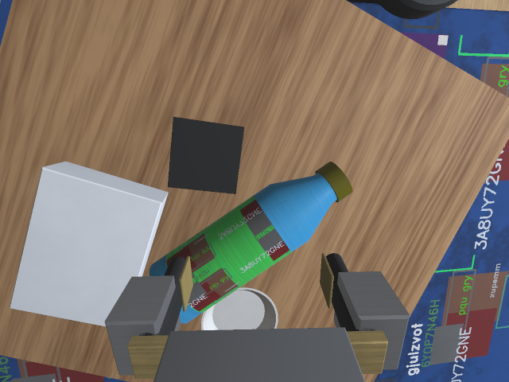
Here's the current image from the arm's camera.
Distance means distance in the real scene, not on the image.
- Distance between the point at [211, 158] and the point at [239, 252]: 2.7 in
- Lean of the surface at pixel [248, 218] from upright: 39°
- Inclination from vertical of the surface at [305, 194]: 50°
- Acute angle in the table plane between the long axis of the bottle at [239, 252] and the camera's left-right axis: 33°
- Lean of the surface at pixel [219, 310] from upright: 90°
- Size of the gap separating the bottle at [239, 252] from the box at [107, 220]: 0.2 in
